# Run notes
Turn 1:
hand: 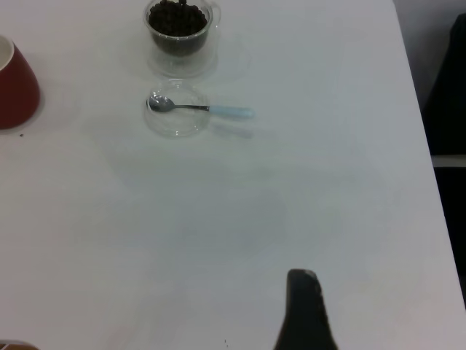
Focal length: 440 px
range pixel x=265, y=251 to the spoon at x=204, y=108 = 21 cm
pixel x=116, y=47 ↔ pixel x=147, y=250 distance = 32 cm
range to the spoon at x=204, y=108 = 58 cm
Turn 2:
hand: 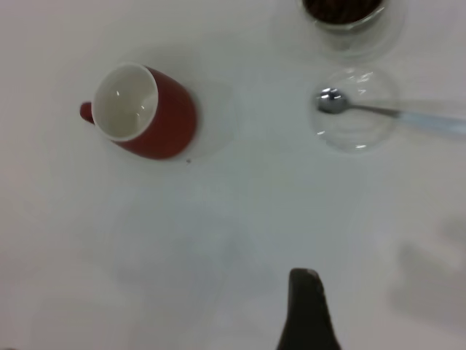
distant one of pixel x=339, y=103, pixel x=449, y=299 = Pixel x=339, y=103
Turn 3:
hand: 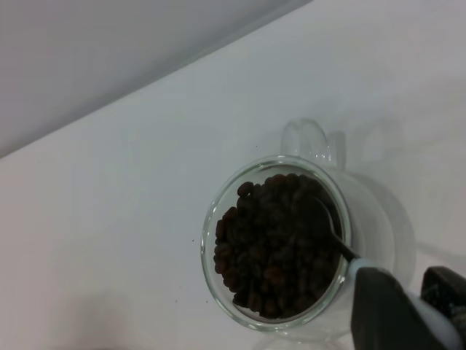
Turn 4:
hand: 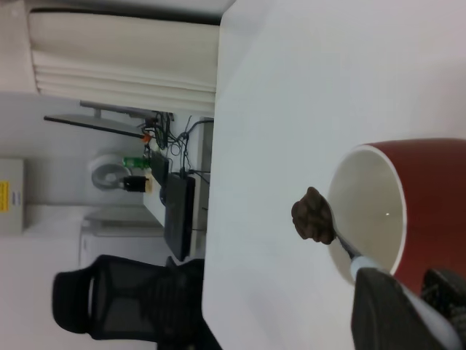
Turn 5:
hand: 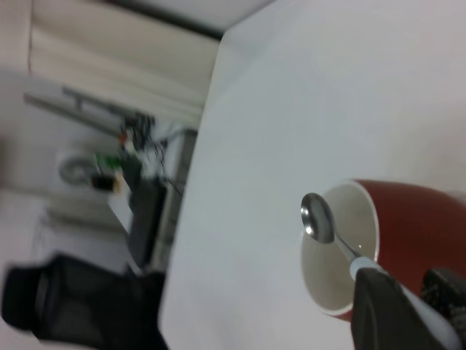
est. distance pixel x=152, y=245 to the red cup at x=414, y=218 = 119 cm
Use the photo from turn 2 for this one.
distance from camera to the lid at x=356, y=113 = 46 cm
